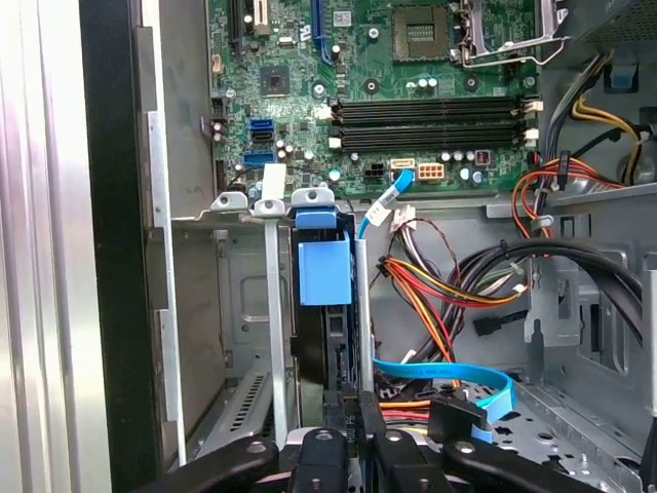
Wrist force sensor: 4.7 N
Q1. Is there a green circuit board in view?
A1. Yes, a green circuit board is at the top of the photo.

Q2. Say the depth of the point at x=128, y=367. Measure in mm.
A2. 152 millimeters

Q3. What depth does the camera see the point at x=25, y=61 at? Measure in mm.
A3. 317 millimeters

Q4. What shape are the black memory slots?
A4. Long, thin bars

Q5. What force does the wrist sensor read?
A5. The wrist force sensor reads 4.7 N.

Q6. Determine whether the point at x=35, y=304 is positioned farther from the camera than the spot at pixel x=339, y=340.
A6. yep

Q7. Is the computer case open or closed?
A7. The computer case is open, with its insides exposed.

